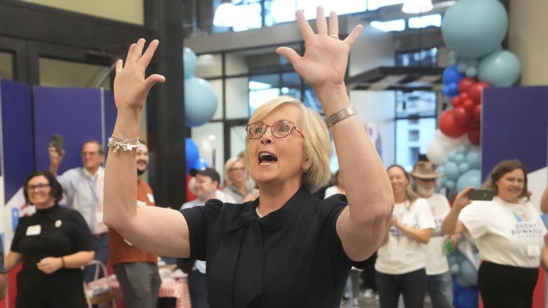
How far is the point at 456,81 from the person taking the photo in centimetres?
522

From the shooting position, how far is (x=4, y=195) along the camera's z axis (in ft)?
13.0

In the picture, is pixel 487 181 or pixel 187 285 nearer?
pixel 487 181

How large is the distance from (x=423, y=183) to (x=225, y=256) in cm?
337

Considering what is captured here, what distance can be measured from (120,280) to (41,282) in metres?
0.61

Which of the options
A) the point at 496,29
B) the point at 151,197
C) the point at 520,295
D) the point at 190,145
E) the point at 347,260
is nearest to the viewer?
the point at 347,260

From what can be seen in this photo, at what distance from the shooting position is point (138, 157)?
388 centimetres

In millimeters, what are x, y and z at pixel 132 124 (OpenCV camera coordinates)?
(-345, -72, 1259)

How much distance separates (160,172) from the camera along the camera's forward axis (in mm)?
5535

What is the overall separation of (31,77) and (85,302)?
2178 millimetres

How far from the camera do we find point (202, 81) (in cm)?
632

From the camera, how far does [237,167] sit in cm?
450

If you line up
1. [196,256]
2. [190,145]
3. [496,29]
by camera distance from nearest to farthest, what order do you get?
1. [196,256]
2. [496,29]
3. [190,145]

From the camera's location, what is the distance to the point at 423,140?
36.5 ft

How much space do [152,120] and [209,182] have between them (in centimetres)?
175

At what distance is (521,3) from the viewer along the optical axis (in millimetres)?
5195

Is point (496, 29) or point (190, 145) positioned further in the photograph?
point (190, 145)

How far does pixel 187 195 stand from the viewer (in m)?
6.04

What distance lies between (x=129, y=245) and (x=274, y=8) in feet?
28.2

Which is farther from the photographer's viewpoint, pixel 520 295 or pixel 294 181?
pixel 520 295

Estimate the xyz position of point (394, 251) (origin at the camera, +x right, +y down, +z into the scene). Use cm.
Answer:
(85, 69, 362)

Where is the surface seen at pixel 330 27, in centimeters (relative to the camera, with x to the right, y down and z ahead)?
(12, -27, 109)

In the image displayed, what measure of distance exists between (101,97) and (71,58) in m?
0.53
